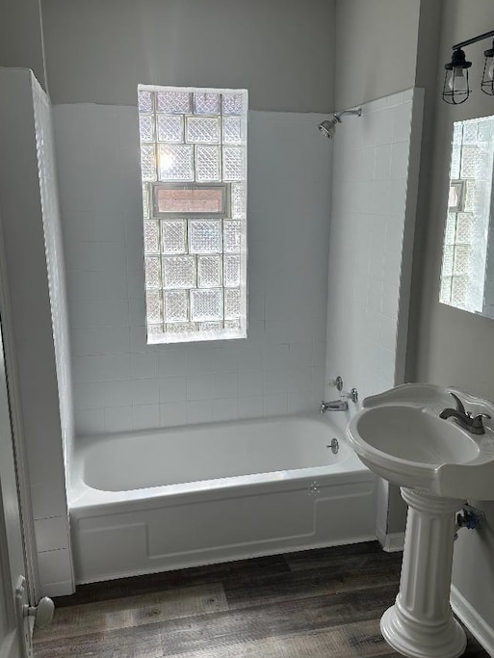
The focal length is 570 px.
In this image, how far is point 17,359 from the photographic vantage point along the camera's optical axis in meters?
2.48

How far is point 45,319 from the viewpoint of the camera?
247cm

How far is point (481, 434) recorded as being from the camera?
2200 mm

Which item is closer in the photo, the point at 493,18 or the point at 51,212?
the point at 493,18

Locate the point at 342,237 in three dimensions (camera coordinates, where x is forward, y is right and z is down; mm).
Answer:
(3331, 553, -531)

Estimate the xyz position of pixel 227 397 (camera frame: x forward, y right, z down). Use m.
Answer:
(3.60, -0.12, 0.43)

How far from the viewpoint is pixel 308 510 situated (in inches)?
118

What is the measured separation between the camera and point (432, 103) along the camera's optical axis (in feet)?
8.27

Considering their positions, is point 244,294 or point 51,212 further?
point 244,294

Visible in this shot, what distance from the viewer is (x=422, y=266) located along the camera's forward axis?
106 inches

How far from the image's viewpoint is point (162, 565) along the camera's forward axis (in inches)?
113

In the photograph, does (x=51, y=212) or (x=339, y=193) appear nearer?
(x=51, y=212)

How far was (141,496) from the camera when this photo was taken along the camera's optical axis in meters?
2.76

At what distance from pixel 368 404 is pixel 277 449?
1.20 meters

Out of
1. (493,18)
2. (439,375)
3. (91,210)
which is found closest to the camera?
(493,18)

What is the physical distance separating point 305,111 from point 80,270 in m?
1.57

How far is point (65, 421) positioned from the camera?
2.83m

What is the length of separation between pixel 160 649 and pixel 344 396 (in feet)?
5.31

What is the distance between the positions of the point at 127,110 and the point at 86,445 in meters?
1.87

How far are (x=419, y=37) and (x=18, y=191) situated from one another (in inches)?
71.4

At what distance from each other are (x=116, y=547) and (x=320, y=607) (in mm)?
1002

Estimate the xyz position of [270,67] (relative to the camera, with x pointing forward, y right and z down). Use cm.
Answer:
(318, 13, -145)

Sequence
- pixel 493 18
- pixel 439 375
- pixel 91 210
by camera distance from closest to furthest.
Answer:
pixel 493 18, pixel 439 375, pixel 91 210
